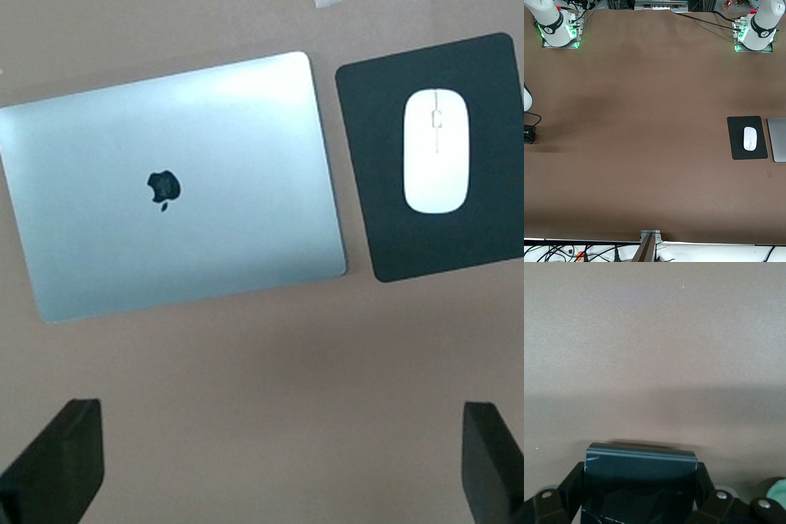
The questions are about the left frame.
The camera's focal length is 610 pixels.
The laptop seen at (172, 187): lateral and vertical shift needed to align the TCP? I need it in metres. -> 0.129 m left and 0.025 m up should do it.
The mouse seen at (438, 149), left of the hand or right of it? -> For the mouse seen at (438, 149), it's right.
In this wrist-cam shot, should you move up or down to point straight at the mouse seen at (438, 149)? -> Up, in the camera frame.
Estimate the distance from the camera to the mouse seen at (438, 149). I need it in metres. -> About 0.559 m from the camera.
